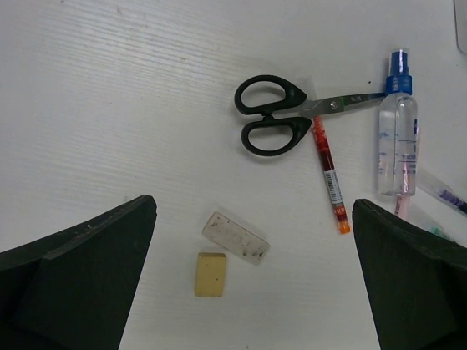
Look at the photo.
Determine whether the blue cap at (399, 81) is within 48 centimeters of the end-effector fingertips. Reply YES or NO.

YES

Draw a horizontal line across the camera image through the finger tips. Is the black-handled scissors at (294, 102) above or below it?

above

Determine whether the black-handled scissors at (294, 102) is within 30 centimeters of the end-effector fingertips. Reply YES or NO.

YES

